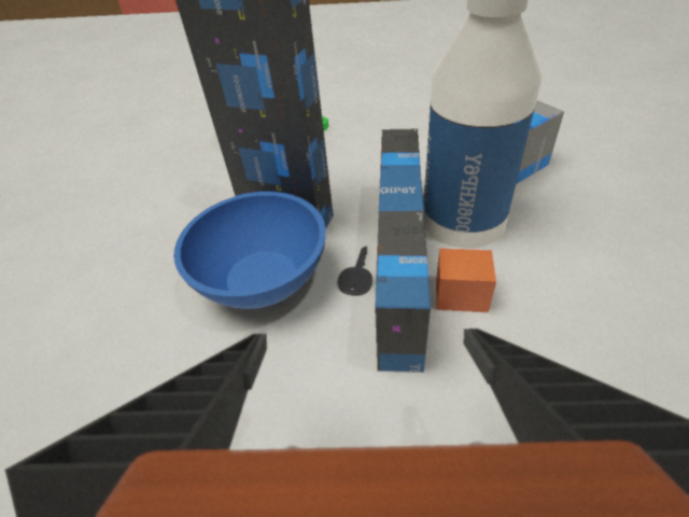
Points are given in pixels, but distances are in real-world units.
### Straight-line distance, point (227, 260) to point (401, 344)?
around 14.3 centimetres

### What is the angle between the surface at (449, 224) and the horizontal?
around 90 deg

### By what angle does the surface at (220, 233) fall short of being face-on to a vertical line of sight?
around 61 deg

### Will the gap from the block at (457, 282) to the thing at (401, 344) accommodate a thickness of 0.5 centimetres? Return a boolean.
true

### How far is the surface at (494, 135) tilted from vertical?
around 0 deg

